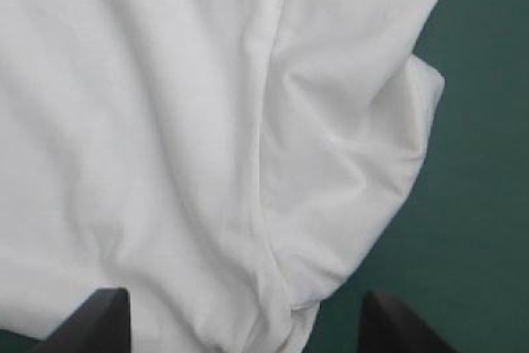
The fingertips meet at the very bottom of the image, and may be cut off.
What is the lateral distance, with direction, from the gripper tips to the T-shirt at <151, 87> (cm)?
left 4.3 cm
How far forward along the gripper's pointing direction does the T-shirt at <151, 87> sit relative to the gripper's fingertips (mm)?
208 mm
